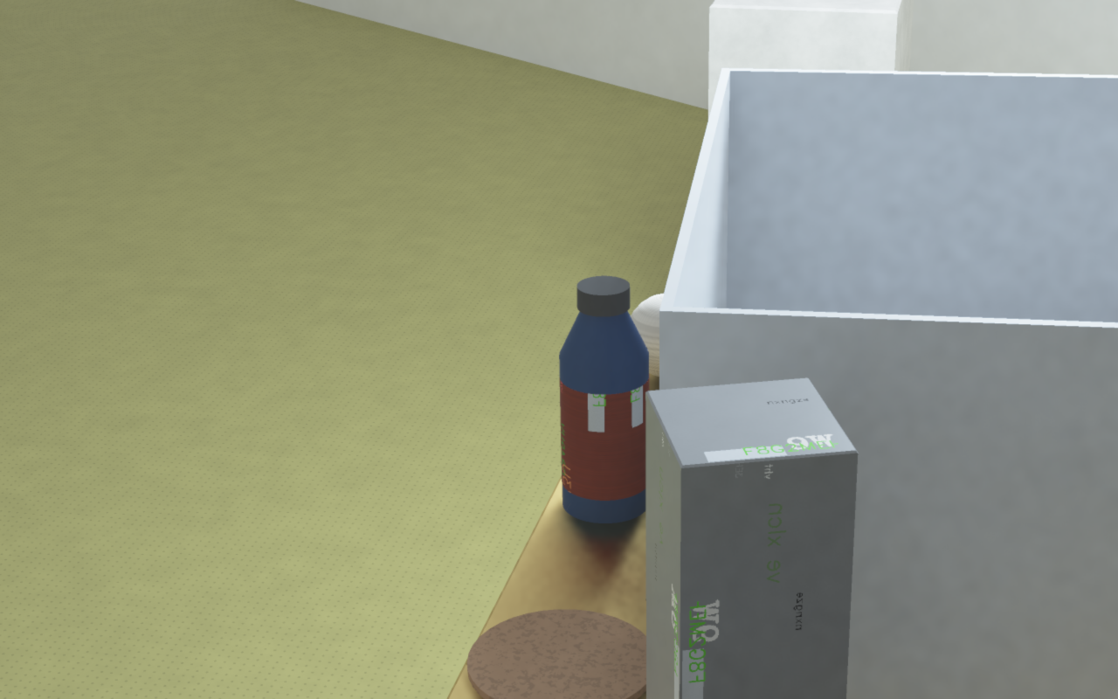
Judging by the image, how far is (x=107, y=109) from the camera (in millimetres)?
4765

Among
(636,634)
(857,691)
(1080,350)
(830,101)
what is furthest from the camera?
(830,101)

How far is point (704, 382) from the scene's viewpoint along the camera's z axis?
817 mm

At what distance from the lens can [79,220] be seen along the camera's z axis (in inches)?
156.91

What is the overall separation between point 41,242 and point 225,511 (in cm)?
131.3

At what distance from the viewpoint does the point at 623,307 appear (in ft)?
3.457

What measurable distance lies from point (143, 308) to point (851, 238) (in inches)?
98.95

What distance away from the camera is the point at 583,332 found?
1058mm

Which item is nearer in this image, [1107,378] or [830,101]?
[1107,378]

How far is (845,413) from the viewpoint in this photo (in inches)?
32.02

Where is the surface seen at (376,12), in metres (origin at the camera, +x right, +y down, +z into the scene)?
(-0.541, -0.995, 5.562)

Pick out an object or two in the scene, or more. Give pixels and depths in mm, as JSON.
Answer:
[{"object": "coaster", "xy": [559, 657], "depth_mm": 954}]

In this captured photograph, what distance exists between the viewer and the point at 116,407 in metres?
3.118

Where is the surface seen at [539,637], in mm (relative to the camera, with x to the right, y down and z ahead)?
(-10, 149, 972)

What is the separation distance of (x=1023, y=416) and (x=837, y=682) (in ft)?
0.506

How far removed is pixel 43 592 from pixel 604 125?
231.2cm

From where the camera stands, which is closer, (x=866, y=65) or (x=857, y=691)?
(x=857, y=691)

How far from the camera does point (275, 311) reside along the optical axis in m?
3.493
